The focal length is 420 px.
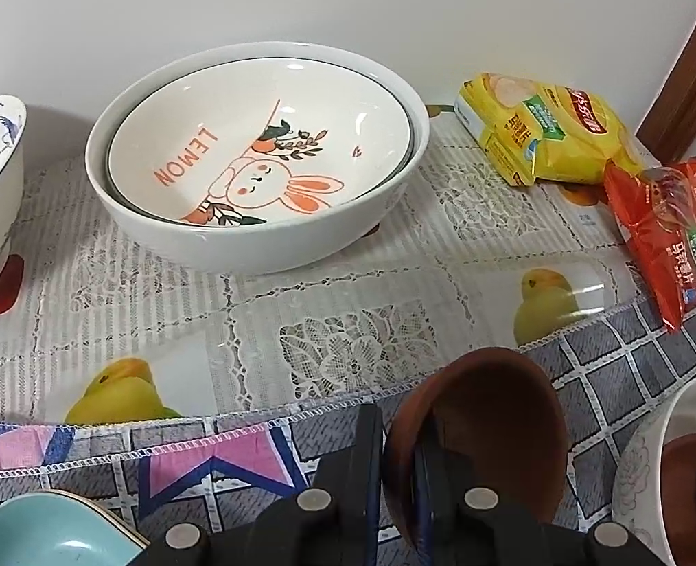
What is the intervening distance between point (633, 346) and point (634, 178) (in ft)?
0.395

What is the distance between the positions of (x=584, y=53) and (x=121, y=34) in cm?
44.2

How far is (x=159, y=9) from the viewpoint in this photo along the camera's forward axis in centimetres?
23.6

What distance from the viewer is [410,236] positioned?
0.265m

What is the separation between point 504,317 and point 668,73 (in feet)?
1.591

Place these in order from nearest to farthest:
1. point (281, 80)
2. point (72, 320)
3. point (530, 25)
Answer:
point (72, 320)
point (281, 80)
point (530, 25)

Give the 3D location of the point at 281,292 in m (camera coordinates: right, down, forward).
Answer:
(-0.035, 0.005, 0.224)

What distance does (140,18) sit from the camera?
0.235 metres

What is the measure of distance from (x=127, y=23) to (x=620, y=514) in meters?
0.420

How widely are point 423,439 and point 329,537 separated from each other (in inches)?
1.45

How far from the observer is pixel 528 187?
1.019 feet

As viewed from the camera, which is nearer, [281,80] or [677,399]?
[677,399]

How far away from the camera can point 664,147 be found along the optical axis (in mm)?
454

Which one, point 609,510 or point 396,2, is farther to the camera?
point 396,2

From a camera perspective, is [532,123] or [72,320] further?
[532,123]

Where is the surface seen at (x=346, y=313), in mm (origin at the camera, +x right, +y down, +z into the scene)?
(-1, 16, 219)

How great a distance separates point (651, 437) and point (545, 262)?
142 millimetres

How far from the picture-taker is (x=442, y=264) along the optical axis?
0.823 feet

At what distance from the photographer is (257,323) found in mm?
211

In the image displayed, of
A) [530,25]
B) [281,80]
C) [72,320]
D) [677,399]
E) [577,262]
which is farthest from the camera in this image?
[530,25]

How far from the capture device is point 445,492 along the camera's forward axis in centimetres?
7.7

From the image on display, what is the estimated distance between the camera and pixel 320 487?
3.26 inches

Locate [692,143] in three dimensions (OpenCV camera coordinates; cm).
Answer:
(47.7, -21.0, 42.5)
